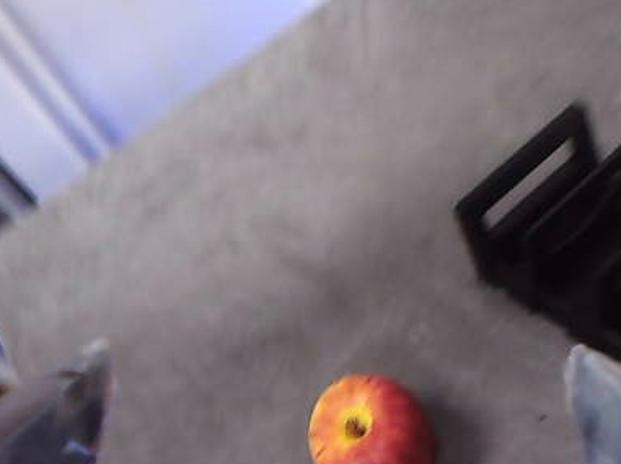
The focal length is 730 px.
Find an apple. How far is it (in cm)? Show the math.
Location: (372, 443)
Endpoints: (308, 440), (434, 440)
Apparent span = 434 - 308 = 126 px
Actual span ≈ 7.2 cm
Depth = focal length × actual span / apparent span = 730 × 7.2 / 126 = 41.7 cm
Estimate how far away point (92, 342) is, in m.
0.614
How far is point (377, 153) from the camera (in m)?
0.653
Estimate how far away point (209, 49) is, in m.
1.472
